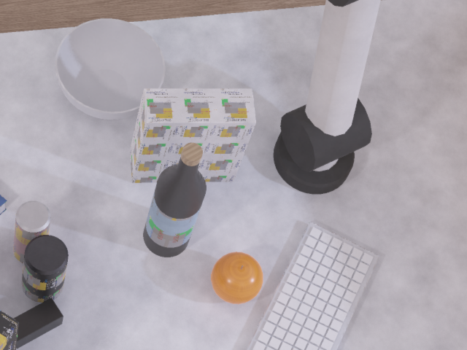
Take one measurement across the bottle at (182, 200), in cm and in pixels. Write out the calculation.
Physical size ≈ 7.5 cm
Edge pixels: (153, 192), (201, 206)
Size in the image = √((201 - 153)² + (206 - 192)²) = 50 px
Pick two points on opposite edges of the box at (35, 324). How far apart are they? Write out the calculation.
Physical size ≈ 4.3 cm
Edge pixels: (28, 311), (41, 335)
Size in the image = √((41 - 28)² + (335 - 311)²) = 27 px
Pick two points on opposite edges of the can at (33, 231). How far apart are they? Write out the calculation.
Physical size ≈ 5.1 cm
Edge pixels: (15, 230), (48, 233)
Size in the image = √((48 - 15)² + (233 - 230)²) = 33 px
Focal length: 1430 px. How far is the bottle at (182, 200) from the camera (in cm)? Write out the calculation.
Depth = focal length · physical size / size in the image = 1430 · 7.5 / 50 = 214.5 cm
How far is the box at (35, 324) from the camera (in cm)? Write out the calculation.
Depth = focal length · physical size / size in the image = 1430 · 4.3 / 27 = 227.7 cm
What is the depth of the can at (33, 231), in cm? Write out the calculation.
Depth = focal length · physical size / size in the image = 1430 · 5.1 / 33 = 221.0 cm
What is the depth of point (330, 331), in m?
2.29
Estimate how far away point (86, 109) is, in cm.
233.0
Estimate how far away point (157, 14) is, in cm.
330.9
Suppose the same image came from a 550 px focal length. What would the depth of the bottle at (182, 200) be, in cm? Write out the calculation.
Depth = focal length · physical size / size in the image = 550 · 7.5 / 50 = 82.5 cm
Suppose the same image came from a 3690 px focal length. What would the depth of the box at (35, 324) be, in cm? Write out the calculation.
Depth = focal length · physical size / size in the image = 3690 · 4.3 / 27 = 587.7 cm
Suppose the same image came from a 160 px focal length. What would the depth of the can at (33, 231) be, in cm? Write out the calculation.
Depth = focal length · physical size / size in the image = 160 · 5.1 / 33 = 24.7 cm
